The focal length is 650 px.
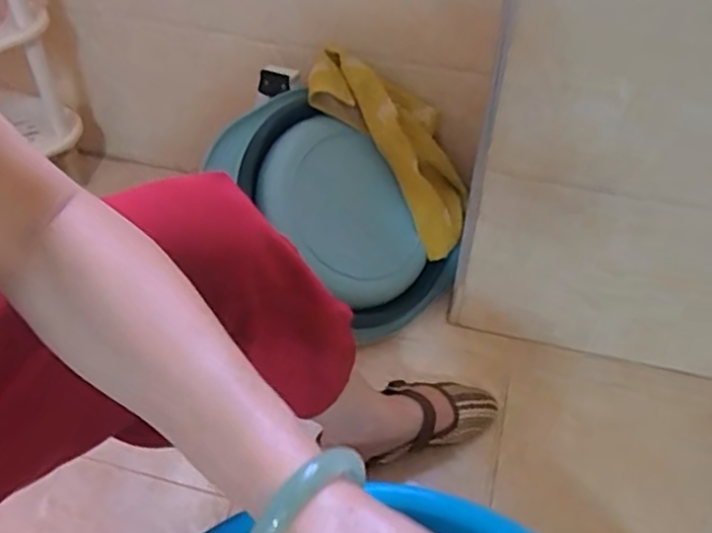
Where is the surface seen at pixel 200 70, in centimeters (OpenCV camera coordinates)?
(-25.6, -32.3, 107.8)

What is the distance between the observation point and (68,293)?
0.33 m

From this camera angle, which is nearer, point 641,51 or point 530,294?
point 641,51

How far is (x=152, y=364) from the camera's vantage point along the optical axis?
0.31 metres

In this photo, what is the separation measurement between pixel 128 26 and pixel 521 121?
69.7 centimetres

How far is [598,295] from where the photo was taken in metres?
0.89

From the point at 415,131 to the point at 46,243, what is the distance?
2.394 ft

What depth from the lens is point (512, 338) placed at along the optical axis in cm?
97.8

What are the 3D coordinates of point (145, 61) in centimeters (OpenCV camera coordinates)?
(-35.8, -34.9, 111.2)

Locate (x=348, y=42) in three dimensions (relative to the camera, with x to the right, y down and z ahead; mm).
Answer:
(-12, -345, 1005)

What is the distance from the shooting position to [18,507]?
77.4cm

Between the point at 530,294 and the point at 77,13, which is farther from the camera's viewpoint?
the point at 77,13

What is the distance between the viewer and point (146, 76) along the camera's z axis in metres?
1.13

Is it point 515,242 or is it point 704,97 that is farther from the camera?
point 515,242

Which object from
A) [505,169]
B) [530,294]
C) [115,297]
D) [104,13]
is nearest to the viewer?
[115,297]

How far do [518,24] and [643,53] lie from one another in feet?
0.41

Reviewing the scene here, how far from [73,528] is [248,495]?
0.60 m

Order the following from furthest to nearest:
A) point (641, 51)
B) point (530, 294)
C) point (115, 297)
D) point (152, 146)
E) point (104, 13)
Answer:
point (152, 146)
point (104, 13)
point (530, 294)
point (641, 51)
point (115, 297)

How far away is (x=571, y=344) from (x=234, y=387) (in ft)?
2.46

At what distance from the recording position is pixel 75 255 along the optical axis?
32.5 centimetres

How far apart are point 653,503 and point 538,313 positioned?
11.22 inches

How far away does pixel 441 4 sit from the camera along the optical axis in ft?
3.04

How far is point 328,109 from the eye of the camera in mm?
924
